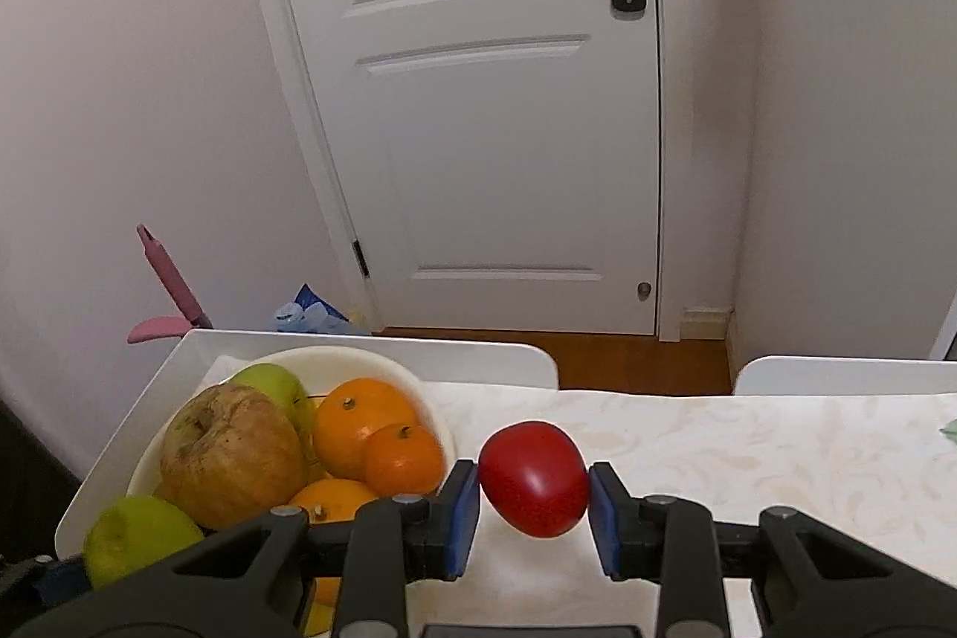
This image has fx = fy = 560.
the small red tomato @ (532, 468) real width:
25 mm
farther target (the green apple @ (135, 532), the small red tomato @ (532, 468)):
the green apple
